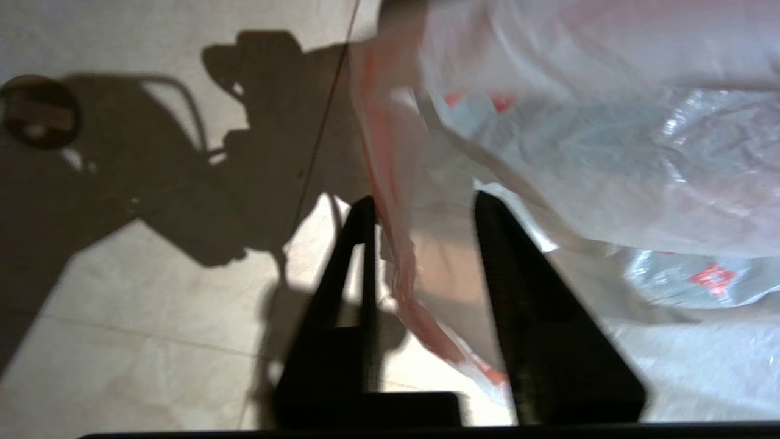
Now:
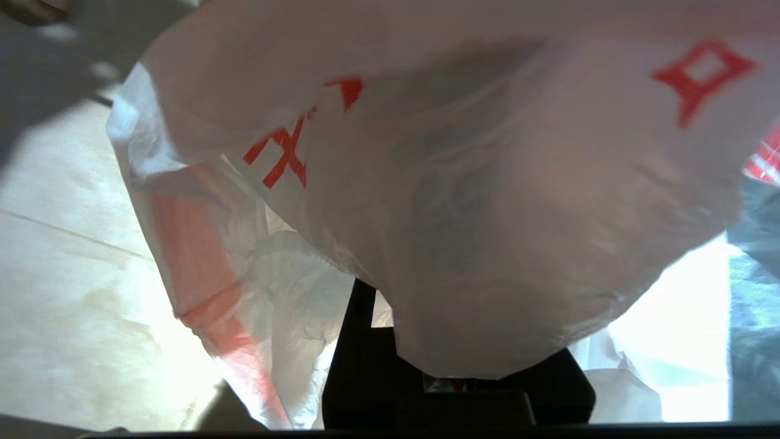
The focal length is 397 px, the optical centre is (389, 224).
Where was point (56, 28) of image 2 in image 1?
[66, 146]
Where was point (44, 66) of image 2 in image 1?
[58, 179]
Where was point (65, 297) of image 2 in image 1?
[89, 390]
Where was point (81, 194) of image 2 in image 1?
[95, 286]
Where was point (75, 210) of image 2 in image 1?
[91, 302]
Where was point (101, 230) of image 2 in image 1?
[116, 317]
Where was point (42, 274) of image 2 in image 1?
[67, 369]
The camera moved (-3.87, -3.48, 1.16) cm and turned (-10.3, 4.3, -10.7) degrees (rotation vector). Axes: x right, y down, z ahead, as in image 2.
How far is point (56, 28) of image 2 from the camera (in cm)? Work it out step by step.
In image 1: (66, 146)
Lens distortion: small
Corrected for the turn = (66, 146) rotated by (10.3, -4.3, 10.7) degrees = (18, -12)
Shift in y = -12 - 28 = -40 px
Pixels from centre = -12 - 224 = -236 px
Depth = (focal length * move down - pixels from centre * move ahead) / shift = (397 * (-3.48) - (-236) * 1.16) / (-40) = (-1381.56 - (-273.76)) / (-40) = -1107.8 / (-40) = 27.7 cm
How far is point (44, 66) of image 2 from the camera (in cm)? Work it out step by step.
In image 1: (58, 179)
Lens distortion: small
Corrected for the turn = (58, 179) rotated by (10.3, -4.3, 10.7) degrees = (7, 26)
Shift in y = 26 - 66 = -40 px
Pixels from centre = 26 - 224 = -198 px
Depth = (focal length * move down - pixels from centre * move ahead) / shift = (397 * (-3.48) - (-198) * 1.16) / (-40) = (-1381.56 - (-229.68)) / (-40) = -1151.88 / (-40) = 28.8 cm
